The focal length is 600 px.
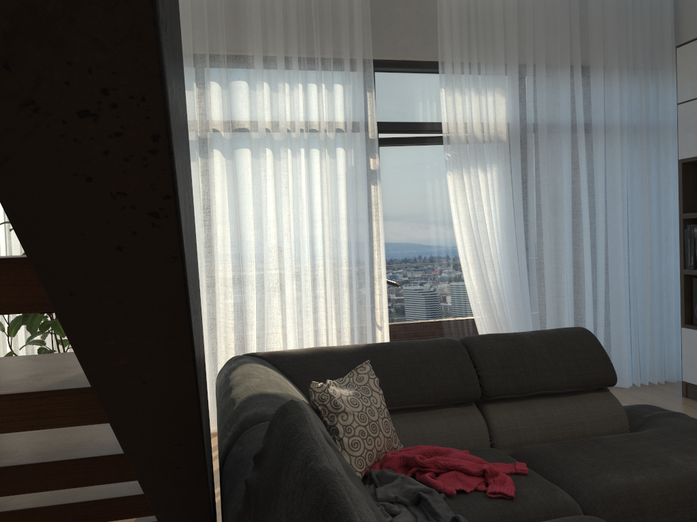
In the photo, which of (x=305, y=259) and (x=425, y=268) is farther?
(x=425, y=268)

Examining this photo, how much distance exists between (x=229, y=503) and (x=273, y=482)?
0.60 m

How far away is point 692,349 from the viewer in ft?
13.8

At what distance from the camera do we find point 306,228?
4132 millimetres

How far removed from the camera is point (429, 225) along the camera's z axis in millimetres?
4639

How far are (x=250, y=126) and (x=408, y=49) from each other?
1286 millimetres

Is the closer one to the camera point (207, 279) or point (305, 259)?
point (207, 279)

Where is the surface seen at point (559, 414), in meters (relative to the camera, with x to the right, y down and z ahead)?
(0.89, 0.65, 2.54)

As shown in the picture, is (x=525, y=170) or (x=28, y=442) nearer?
(x=28, y=442)

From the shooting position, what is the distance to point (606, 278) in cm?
463

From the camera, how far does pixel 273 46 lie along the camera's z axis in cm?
389

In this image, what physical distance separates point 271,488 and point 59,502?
0.76m

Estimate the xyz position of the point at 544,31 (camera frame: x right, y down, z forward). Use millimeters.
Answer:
(1436, -1680, 4415)

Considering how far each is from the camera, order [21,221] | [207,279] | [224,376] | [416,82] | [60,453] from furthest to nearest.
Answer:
1. [416,82]
2. [207,279]
3. [224,376]
4. [60,453]
5. [21,221]

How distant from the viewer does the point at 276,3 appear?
12.8ft

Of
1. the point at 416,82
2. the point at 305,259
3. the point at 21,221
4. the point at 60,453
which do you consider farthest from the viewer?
the point at 416,82

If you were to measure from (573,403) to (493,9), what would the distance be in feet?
9.58

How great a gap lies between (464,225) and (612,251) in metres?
1.27

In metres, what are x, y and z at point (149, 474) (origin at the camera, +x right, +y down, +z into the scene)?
(-0.28, 0.31, 0.86)

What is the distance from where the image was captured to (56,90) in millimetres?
290

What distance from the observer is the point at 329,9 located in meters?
3.99

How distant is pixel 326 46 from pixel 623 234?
2576mm

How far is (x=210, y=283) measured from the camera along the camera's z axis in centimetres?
388
